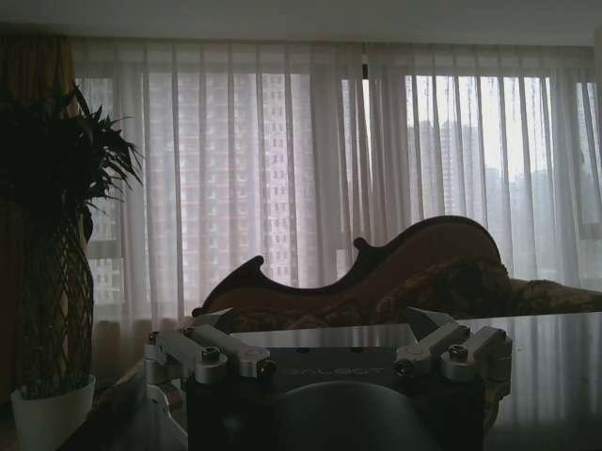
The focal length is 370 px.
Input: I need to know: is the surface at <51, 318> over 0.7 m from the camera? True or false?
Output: True.
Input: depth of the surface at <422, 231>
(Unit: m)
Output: 2.012 m.
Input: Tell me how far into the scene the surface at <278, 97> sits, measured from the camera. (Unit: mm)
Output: 2551 mm.
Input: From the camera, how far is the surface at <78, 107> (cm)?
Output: 233.1 cm.
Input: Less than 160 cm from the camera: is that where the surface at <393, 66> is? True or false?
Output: False.
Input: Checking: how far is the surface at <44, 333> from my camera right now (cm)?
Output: 166.2 cm.
